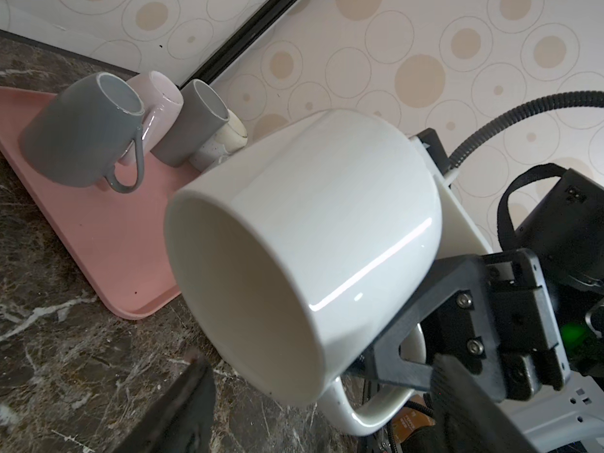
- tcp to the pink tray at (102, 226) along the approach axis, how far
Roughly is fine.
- 24 centimetres
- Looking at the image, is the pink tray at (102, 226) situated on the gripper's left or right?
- left
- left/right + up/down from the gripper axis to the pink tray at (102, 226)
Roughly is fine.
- left by 24 centimetres, down by 11 centimetres
